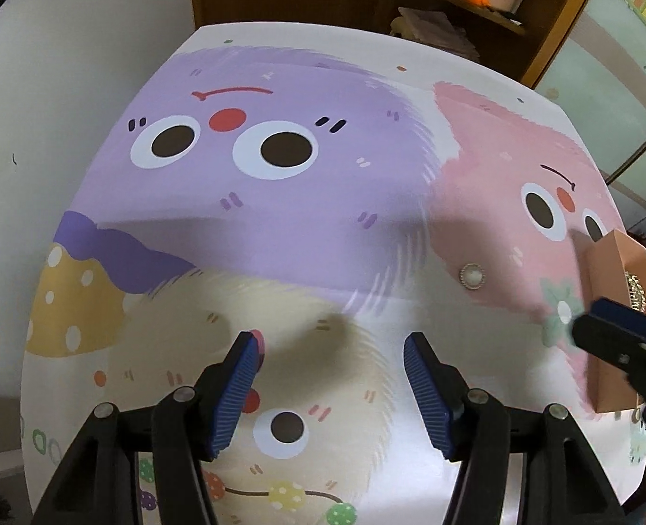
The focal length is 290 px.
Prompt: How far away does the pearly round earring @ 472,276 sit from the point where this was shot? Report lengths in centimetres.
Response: 18.7 centimetres from the camera.

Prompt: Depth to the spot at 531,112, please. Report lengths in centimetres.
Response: Around 31.8 centimetres.

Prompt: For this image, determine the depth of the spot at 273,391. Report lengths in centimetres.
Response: Depth: 14.6 centimetres.

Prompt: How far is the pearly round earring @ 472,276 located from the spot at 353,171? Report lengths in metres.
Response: It's about 0.117 metres.

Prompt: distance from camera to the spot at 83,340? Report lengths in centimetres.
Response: About 14.0 centimetres from the camera.

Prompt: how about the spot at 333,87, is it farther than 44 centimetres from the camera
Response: No

